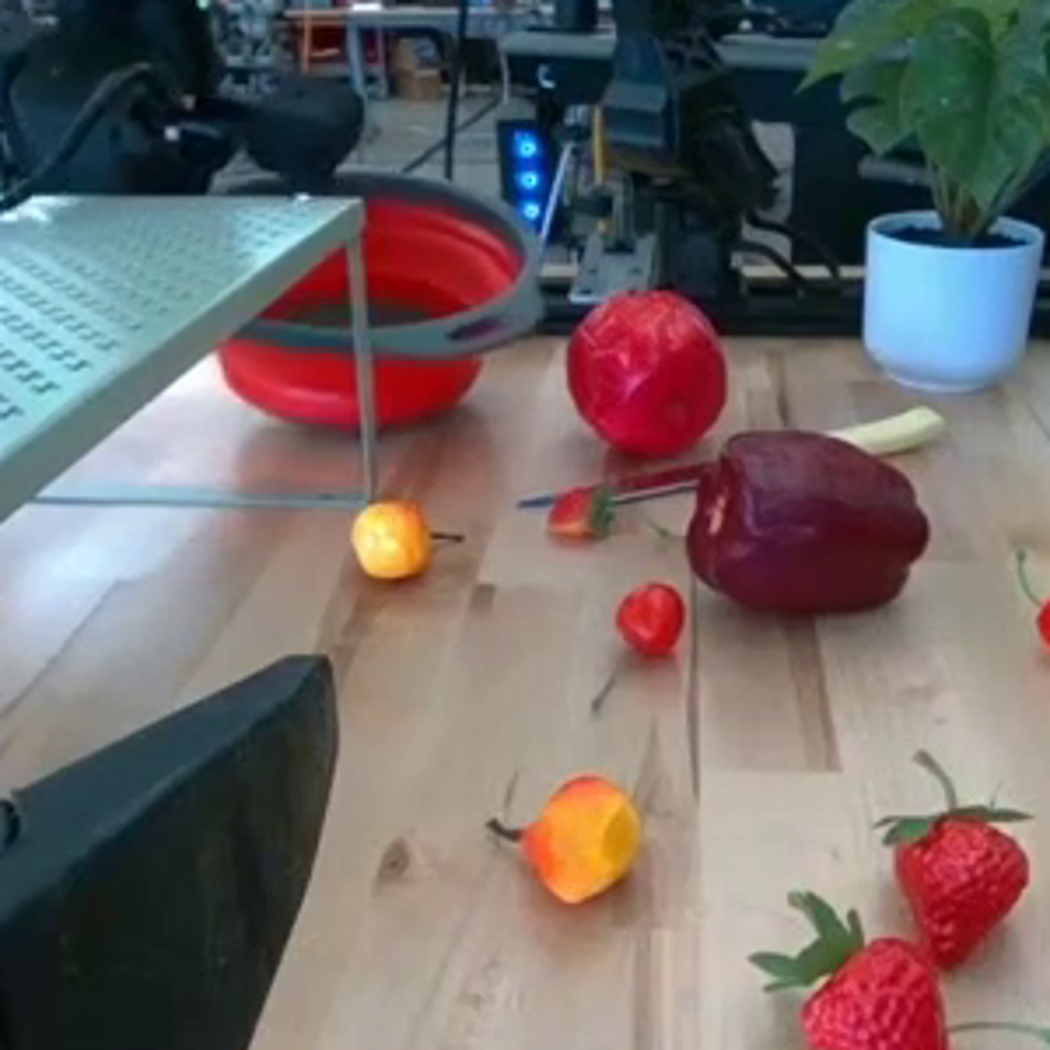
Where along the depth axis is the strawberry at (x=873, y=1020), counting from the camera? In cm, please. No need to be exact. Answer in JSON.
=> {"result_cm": 24}
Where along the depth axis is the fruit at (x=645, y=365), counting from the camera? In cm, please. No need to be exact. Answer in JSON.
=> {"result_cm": 53}
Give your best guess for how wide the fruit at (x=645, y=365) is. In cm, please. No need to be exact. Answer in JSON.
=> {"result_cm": 8}
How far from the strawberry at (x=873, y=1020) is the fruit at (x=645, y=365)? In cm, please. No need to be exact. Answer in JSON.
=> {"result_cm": 35}
